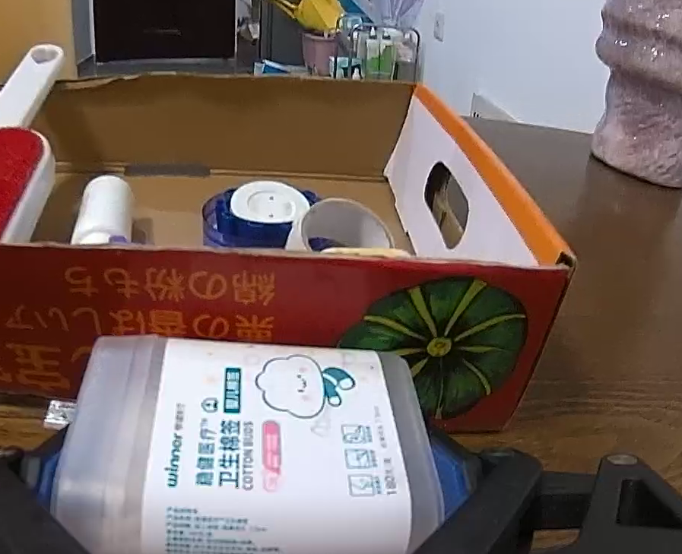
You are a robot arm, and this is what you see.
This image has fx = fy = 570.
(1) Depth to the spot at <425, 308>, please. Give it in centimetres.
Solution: Roughly 16.0 centimetres from the viewpoint.
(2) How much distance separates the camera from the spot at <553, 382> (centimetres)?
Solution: It's roughly 22.4 centimetres from the lens.
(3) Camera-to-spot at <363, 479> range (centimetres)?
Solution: 10.5 centimetres, roughly.
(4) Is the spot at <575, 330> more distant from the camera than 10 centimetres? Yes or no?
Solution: yes
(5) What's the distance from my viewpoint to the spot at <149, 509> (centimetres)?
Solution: About 9.1 centimetres from the camera.
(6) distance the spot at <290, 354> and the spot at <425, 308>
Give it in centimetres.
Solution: Roughly 4.8 centimetres.
